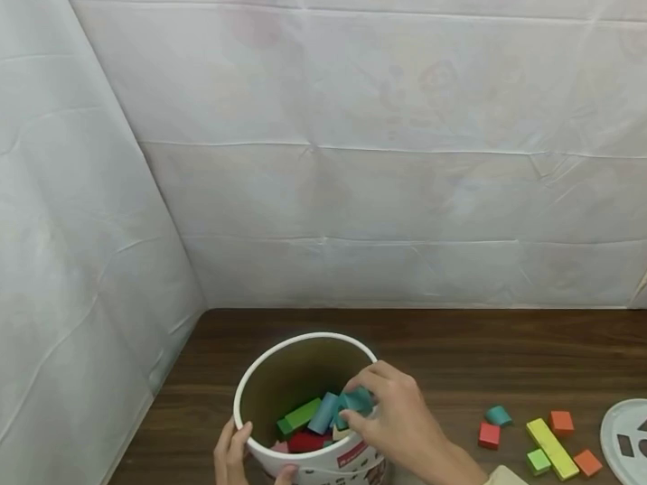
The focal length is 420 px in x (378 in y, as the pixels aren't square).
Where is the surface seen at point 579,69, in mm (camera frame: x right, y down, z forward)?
(321, -243, 468)

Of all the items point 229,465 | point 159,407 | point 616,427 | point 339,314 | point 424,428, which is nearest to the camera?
point 424,428

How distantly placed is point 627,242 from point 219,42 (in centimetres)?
72.3

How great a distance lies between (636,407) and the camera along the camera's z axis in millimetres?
612

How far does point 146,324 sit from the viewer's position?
0.78 metres

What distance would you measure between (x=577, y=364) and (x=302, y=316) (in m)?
0.52

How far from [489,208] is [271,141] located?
0.35 metres

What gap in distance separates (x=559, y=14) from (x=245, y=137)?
0.44 meters

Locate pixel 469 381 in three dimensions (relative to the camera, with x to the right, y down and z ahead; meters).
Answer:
(0.248, 0.262, 0.704)

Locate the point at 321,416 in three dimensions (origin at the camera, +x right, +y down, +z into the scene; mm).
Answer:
(1, 285, 659)

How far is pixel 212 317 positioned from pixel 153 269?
207mm

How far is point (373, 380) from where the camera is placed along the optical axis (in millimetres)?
437

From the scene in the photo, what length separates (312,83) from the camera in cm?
53.1

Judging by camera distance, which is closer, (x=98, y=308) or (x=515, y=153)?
(x=515, y=153)

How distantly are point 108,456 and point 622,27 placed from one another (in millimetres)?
930

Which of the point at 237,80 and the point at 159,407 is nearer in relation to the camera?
the point at 237,80

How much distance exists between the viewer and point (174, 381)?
81.3 centimetres

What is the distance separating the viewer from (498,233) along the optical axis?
2.213 ft

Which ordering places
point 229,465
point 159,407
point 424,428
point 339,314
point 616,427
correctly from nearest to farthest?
point 424,428, point 229,465, point 616,427, point 159,407, point 339,314

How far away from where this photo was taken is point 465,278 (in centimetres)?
76.3

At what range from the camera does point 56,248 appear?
1.823 feet

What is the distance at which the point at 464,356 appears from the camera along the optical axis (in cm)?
74.3

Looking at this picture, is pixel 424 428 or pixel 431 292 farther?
pixel 431 292
